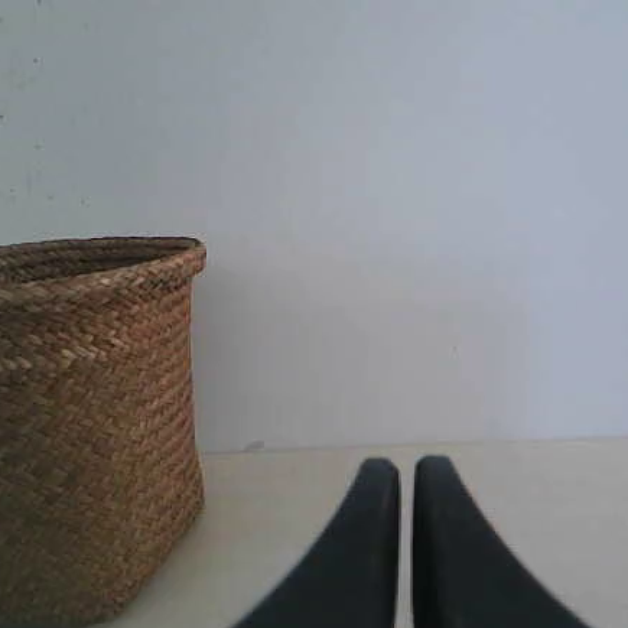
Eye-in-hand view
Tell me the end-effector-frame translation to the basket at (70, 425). 21.3 centimeters to the left, 15.2 centimeters down, 30.4 centimeters forward.
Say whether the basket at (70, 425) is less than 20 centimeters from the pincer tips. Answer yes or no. No.
